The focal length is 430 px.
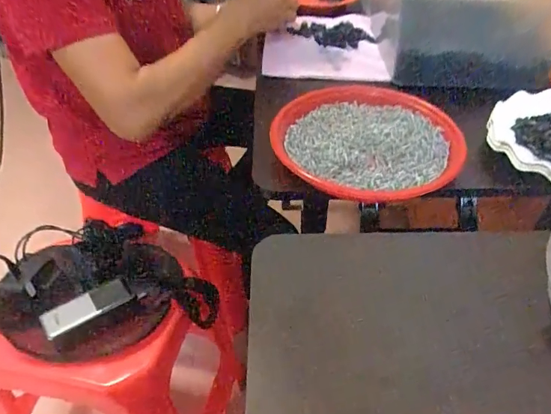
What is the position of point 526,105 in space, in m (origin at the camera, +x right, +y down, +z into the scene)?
(0.355, -0.143, 0.596)

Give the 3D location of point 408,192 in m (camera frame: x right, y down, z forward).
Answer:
(0.156, -0.017, 0.498)

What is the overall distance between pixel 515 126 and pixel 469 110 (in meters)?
0.248

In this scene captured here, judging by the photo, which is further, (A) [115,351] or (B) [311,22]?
(B) [311,22]

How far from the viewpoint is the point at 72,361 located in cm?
66.3

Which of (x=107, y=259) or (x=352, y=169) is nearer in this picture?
(x=352, y=169)

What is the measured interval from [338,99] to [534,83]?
1.277ft

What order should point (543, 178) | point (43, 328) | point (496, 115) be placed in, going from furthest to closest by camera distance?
point (43, 328) → point (496, 115) → point (543, 178)

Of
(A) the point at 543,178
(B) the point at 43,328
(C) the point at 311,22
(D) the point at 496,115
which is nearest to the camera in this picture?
(A) the point at 543,178

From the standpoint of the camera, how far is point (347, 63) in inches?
31.40

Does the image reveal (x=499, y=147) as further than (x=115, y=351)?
No

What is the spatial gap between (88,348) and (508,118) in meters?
0.698

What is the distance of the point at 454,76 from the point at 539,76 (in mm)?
148

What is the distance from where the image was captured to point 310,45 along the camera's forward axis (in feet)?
2.801

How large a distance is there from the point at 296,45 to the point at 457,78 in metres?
0.306

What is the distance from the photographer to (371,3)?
1129 mm

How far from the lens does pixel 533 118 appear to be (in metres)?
0.581

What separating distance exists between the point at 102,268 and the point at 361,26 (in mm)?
713

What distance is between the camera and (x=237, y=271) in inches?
29.11

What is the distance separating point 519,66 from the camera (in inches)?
29.19

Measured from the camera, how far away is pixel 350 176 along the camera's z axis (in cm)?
52.4

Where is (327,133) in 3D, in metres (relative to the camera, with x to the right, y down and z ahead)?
(0.071, -0.098, 0.583)

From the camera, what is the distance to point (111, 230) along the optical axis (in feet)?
2.473
